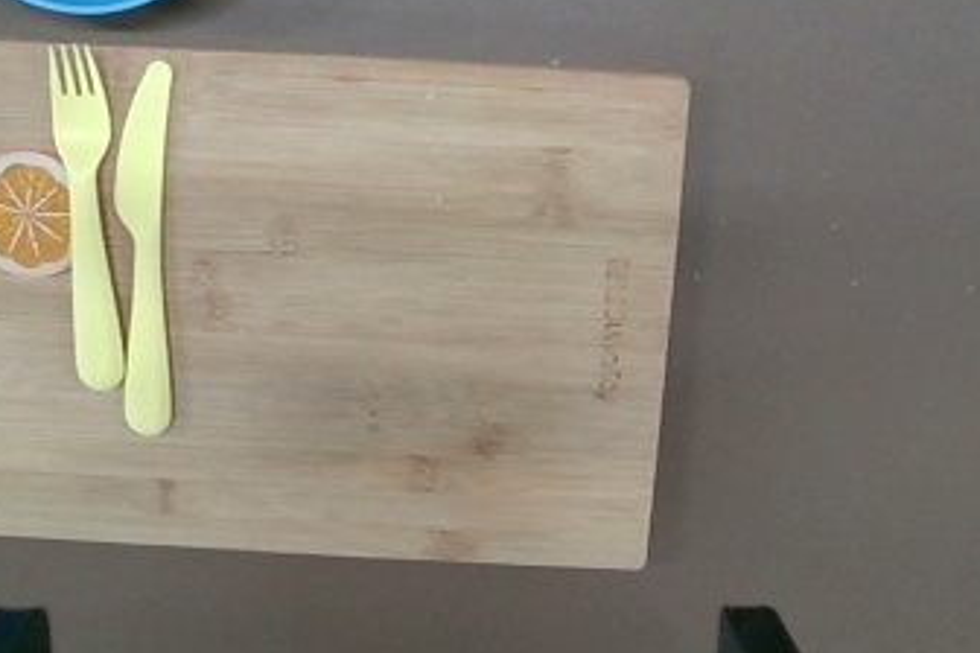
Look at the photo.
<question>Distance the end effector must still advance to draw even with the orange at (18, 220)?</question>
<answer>34.7 cm</answer>
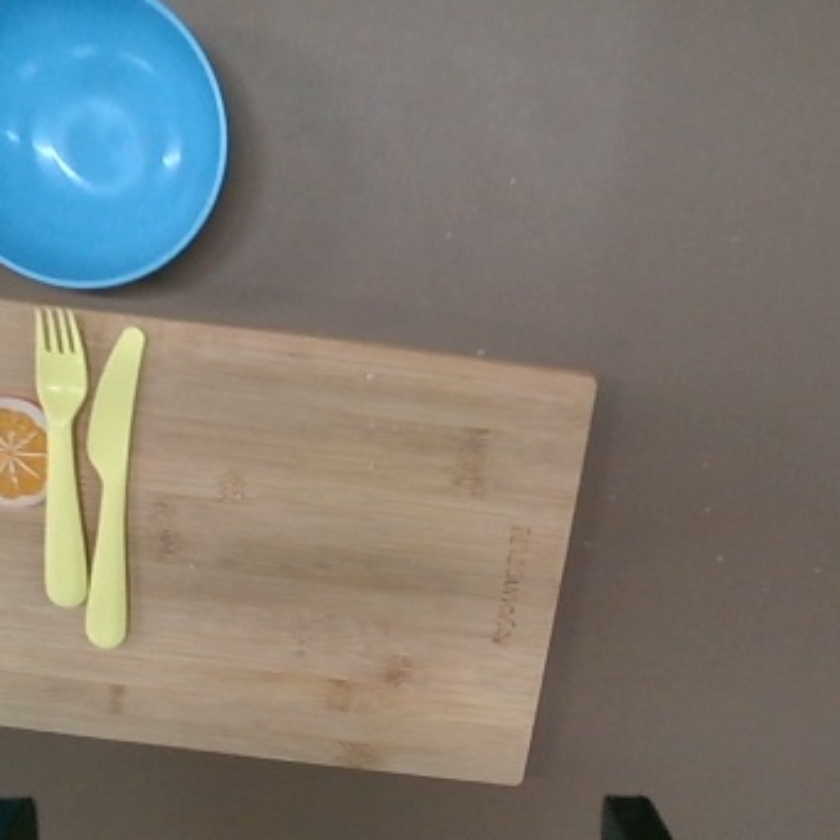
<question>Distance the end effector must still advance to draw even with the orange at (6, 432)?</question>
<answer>32.7 cm</answer>
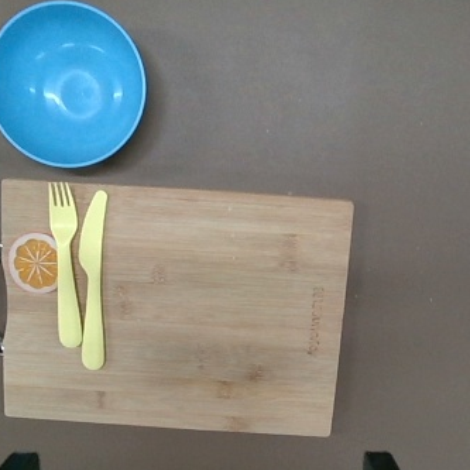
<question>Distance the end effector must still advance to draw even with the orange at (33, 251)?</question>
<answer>35.2 cm</answer>
